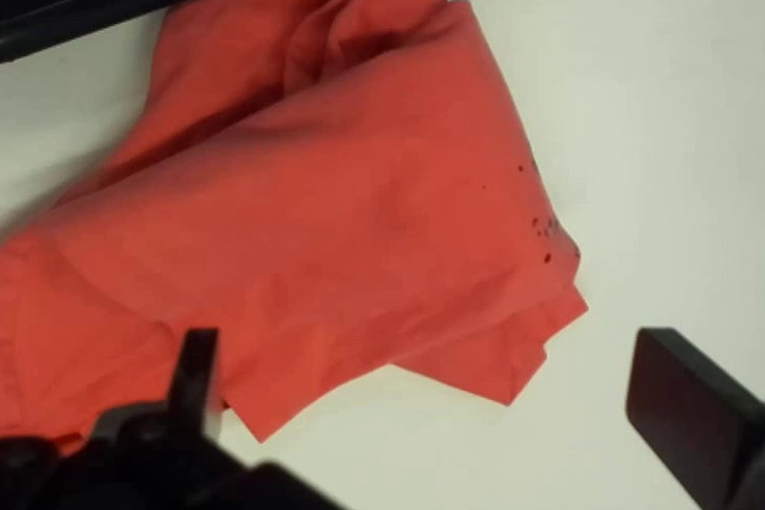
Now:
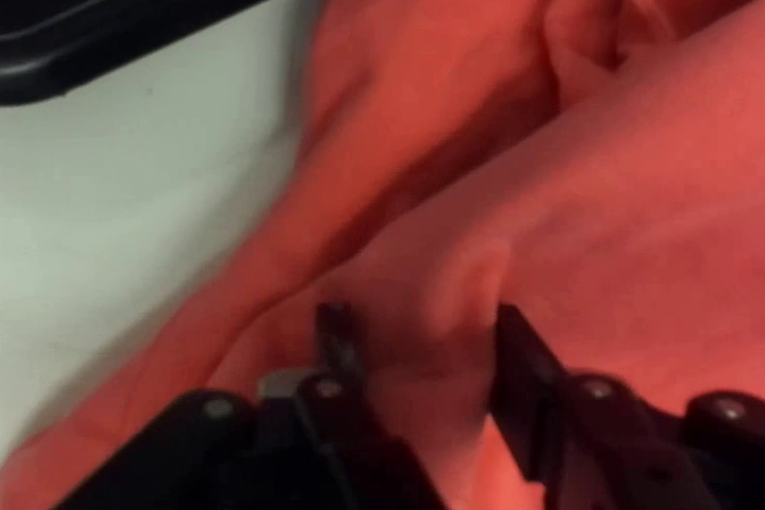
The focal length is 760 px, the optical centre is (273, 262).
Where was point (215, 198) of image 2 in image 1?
[96, 127]
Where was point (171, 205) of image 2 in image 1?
[70, 129]
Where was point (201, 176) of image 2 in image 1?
[89, 114]
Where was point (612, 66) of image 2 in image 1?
[314, 77]
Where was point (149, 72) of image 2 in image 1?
[62, 49]
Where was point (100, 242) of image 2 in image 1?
[25, 147]
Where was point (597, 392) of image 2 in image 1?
on the gripper
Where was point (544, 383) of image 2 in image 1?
on the gripper
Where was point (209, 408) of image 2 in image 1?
on the gripper
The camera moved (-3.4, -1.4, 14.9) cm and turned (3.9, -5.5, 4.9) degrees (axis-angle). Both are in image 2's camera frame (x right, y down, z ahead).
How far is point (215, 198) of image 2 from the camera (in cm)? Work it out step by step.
Match in image 1: (96, 127)
Lens distortion: small
With the camera's turn undone = (96, 127) rotated by (-3.9, 5.5, -4.9) degrees = (164, 194)
Shift in x = 164 - 215 = -51 px
Pixels from centre = 164 - 273 = -109 px
Depth = (focal length * move right - pixels from centre * move ahead) / shift = (760 * (-3.4) - (-109) * 14.9) / (-51) = (-2584 - (-1624.1)) / (-51) = -959.9 / (-51) = 18.8 cm
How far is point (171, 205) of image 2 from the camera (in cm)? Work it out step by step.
Match in image 1: (70, 129)
Lens distortion: small
With the camera's turn undone = (70, 129) rotated by (-3.9, 5.5, -4.9) degrees = (140, 198)
Shift in x = 140 - 171 = -31 px
Pixels from centre = 140 - 273 = -133 px
Depth = (focal length * move right - pixels from centre * move ahead) / shift = (760 * (-3.4) - (-133) * 14.9) / (-31) = (-2584 - (-1981.7)) / (-31) = -602.3 / (-31) = 19.4 cm
